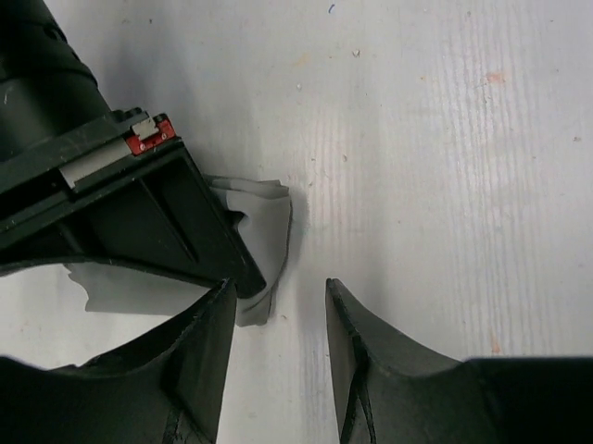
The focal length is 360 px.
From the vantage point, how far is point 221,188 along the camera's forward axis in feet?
0.623

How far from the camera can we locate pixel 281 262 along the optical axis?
0.199 meters

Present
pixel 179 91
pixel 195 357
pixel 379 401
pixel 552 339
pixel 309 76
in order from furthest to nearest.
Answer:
pixel 179 91 > pixel 309 76 > pixel 552 339 > pixel 195 357 > pixel 379 401

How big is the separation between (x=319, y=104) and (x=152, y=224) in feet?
0.358

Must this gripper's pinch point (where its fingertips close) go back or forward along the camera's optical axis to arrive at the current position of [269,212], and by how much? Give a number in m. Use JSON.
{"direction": "forward", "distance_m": 0.040}

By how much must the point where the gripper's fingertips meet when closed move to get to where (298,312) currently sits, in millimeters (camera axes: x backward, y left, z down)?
(-53, -6, 24)

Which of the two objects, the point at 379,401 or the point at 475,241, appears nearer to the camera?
the point at 379,401

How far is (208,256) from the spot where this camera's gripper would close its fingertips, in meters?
0.050

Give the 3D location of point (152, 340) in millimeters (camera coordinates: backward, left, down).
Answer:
(-84, 35, 27)

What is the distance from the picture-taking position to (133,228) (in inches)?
6.63

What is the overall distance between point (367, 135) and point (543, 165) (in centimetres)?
8.5

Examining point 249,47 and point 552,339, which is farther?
point 249,47

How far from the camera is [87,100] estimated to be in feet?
0.533

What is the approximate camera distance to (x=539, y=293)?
0.168m

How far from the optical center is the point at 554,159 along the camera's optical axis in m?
0.167

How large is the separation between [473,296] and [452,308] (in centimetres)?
1.2

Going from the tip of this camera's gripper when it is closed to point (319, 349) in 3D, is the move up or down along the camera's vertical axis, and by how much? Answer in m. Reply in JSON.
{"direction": "down", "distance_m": 0.044}

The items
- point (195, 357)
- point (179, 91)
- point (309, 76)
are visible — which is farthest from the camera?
point (179, 91)

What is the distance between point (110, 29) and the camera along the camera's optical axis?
0.244 metres

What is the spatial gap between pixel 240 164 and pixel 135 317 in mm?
122

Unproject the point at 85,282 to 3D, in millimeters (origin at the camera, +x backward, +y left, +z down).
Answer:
(-244, 148, 39)

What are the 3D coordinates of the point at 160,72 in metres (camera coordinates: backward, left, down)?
(-0.231, 0.092, -0.099)

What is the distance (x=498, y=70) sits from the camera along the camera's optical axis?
0.175 meters

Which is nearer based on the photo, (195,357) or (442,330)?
(195,357)

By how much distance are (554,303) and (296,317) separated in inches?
5.00

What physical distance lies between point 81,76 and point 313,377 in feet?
0.626

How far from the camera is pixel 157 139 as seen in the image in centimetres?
15.7
